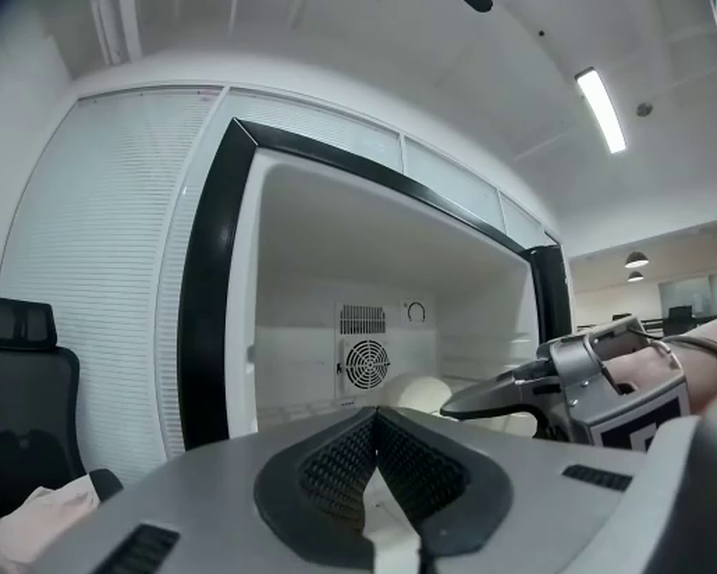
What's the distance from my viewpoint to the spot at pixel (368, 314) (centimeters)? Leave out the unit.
34.8
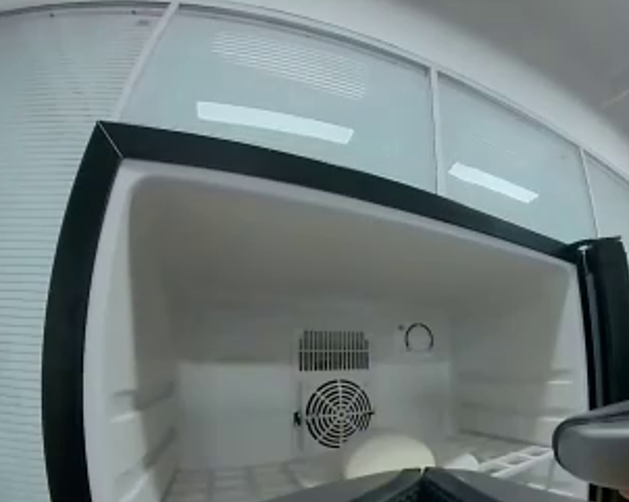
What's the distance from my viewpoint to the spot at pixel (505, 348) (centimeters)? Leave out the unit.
29.6
